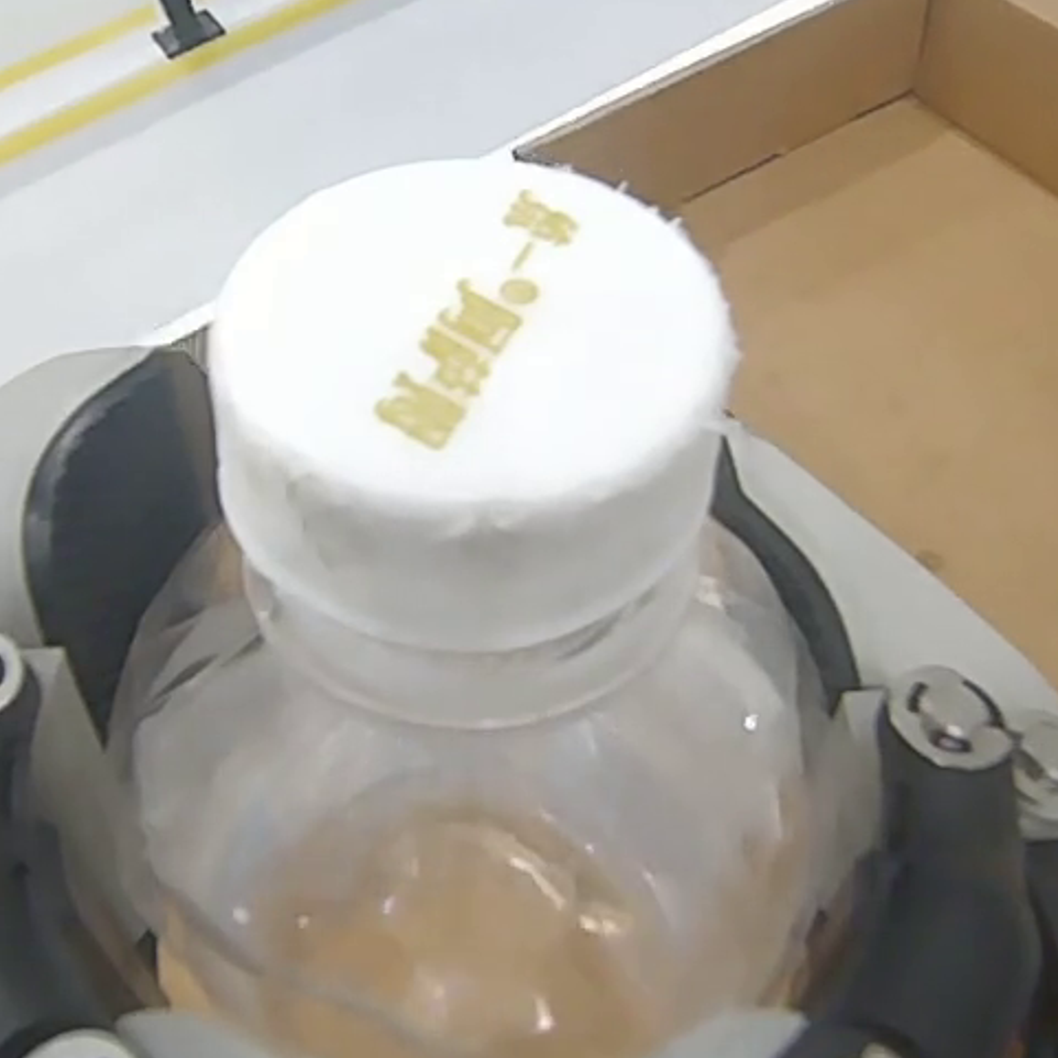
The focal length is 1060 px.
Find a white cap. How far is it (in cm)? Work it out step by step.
Location: (474, 377)
Edge pixels: (216, 423), (727, 387)
Span in pixels = √((727 − 216)² + (423 − 387)²) = 512 px
True span ≈ 3.8 cm
Depth = focal length × true span / span in pixels = 1060 × 3.8 / 512 = 7.9 cm
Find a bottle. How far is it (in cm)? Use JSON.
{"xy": [493, 779], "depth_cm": 9.1}
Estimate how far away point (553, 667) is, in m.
0.085
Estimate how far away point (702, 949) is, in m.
0.091
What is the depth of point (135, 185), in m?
2.021
